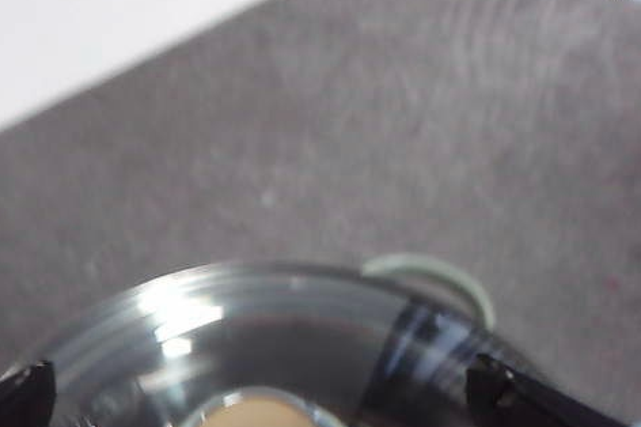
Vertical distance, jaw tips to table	24 centimetres
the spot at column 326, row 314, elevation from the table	13 centimetres
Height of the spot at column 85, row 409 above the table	13 centimetres
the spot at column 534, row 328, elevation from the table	0 centimetres
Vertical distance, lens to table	36 centimetres
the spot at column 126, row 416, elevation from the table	12 centimetres
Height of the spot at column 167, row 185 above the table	0 centimetres
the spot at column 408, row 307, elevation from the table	13 centimetres
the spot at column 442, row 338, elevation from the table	13 centimetres
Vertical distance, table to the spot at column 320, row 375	11 centimetres
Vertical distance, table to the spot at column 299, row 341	12 centimetres
